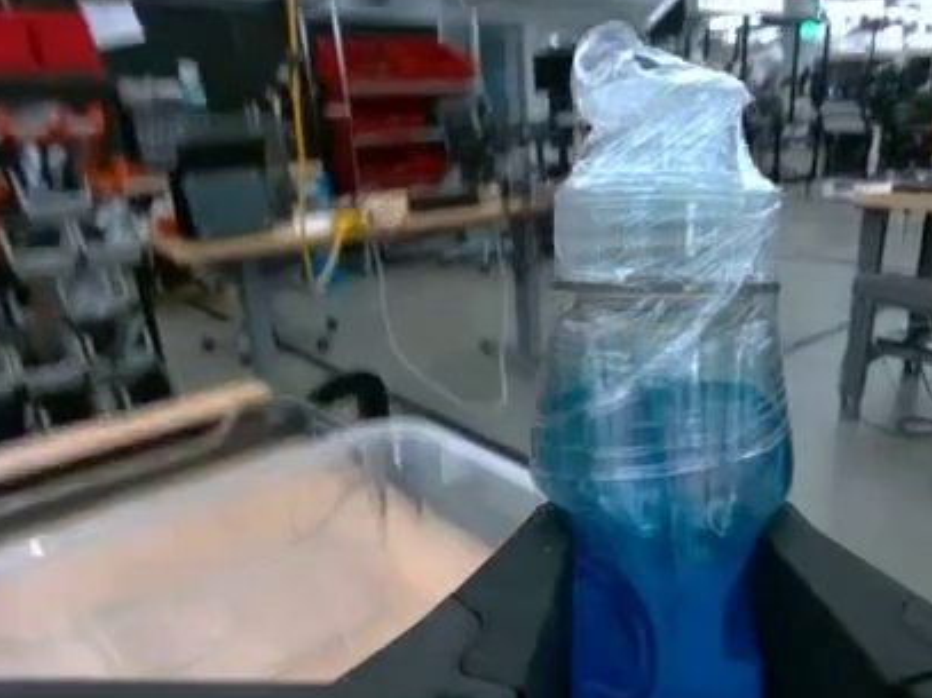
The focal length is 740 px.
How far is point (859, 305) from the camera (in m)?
2.560
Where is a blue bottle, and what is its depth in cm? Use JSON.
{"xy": [667, 424], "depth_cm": 8.8}
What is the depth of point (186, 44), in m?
4.103
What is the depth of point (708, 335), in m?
0.090
